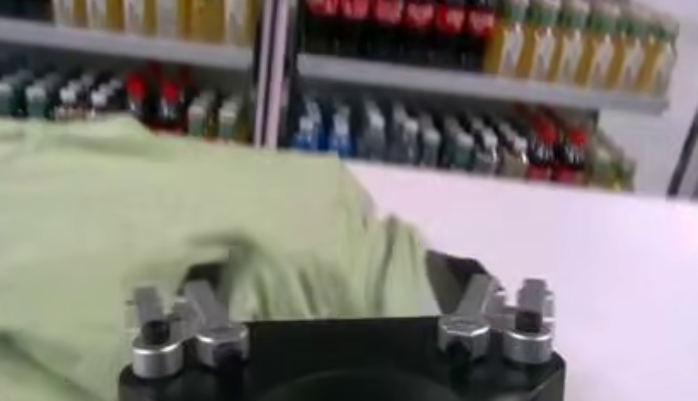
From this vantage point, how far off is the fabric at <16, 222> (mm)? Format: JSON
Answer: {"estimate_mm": 317}
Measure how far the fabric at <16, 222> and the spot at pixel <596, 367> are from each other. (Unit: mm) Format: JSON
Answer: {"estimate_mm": 320}
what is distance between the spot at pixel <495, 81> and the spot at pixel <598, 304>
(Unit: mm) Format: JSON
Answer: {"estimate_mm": 995}
